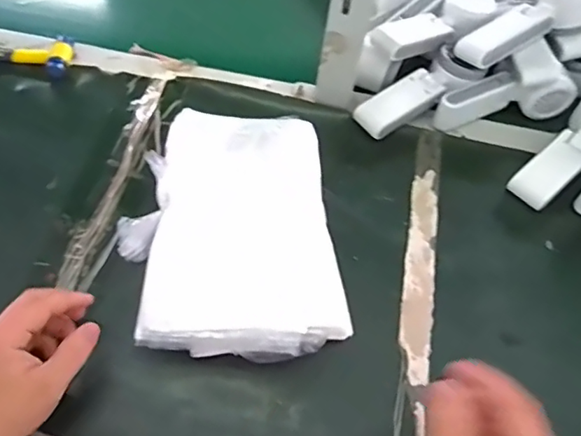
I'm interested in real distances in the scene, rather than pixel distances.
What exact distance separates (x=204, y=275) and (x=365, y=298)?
0.492 feet

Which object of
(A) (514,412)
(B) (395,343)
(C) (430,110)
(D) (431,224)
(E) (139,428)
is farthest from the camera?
(C) (430,110)

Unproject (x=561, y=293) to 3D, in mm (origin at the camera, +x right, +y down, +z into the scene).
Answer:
(256, 71, 538)

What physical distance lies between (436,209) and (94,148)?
0.370 meters

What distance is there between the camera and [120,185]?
0.541 metres

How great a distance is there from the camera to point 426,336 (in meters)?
0.491

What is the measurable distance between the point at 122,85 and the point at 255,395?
0.394m

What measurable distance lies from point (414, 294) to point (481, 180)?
0.164 meters

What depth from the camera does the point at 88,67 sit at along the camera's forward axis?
2.100 ft

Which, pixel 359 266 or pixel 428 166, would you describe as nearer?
pixel 359 266

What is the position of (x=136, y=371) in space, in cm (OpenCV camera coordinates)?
(-12.9, 12.8, 44.2)

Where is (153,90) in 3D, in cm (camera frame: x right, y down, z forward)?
(-16.1, -15.0, 61.8)

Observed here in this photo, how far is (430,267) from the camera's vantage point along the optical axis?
0.528m

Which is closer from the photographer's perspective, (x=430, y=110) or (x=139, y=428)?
(x=139, y=428)

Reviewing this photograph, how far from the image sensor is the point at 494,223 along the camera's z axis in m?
0.569

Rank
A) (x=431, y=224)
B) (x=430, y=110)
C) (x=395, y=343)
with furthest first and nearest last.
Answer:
(x=430, y=110) → (x=431, y=224) → (x=395, y=343)

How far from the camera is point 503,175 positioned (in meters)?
0.601

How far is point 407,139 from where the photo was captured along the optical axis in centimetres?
61.2

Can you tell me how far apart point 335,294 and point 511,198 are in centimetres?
23.7

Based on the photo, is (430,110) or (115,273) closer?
(115,273)

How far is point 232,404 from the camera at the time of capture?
0.436m

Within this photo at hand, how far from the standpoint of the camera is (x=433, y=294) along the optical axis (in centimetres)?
51.5

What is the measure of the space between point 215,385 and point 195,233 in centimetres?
13.3
